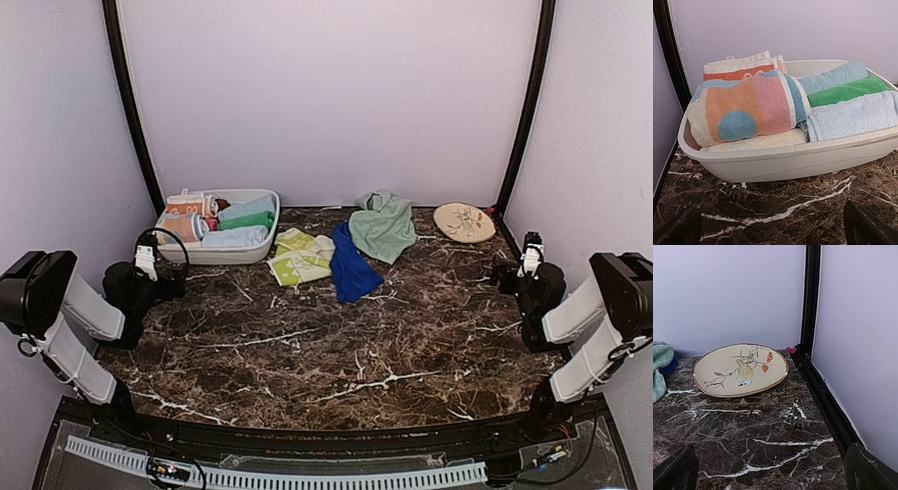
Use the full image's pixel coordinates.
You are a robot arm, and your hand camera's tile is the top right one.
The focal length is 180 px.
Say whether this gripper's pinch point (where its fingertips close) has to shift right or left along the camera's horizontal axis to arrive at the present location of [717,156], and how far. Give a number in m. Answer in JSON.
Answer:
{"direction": "left", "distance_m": 0.056}

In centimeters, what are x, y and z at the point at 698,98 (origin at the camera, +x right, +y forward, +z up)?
(-9.3, 19.8, 3.0)

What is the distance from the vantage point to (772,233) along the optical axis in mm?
168

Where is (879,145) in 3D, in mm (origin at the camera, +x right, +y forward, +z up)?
(130, 191, -29)

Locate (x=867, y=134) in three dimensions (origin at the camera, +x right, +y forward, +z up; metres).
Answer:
(0.099, 0.171, -0.012)

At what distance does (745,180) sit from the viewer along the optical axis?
21.2 centimetres

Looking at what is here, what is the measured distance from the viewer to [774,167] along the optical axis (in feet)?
0.612

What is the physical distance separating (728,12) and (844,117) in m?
0.348

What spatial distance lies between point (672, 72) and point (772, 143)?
0.350 metres

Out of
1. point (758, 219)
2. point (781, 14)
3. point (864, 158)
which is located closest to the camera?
point (758, 219)

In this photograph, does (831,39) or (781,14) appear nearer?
(781,14)

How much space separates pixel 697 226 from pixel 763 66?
0.800 ft

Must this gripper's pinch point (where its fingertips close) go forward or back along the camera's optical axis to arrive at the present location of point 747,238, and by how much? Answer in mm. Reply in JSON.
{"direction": "forward", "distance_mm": 72}

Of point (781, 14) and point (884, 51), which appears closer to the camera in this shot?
point (781, 14)

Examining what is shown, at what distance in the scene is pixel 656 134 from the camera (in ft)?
0.994

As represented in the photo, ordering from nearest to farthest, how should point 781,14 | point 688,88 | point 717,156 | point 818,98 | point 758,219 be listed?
point 717,156, point 758,219, point 818,98, point 781,14, point 688,88

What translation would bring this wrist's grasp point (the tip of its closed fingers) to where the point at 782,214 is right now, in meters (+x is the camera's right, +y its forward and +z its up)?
(0.011, 0.095, -0.055)

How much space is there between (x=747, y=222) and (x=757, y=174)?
6.1 cm

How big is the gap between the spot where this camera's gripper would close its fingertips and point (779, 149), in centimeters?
7.8

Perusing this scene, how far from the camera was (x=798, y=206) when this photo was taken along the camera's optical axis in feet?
0.639

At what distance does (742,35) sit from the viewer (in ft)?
1.250

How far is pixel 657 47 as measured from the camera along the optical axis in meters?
0.320

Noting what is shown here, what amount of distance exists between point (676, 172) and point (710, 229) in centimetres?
12.1

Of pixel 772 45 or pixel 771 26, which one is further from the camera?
pixel 772 45

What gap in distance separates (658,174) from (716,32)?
34.3 cm

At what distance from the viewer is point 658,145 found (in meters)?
0.303

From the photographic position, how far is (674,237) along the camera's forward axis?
2.32 inches
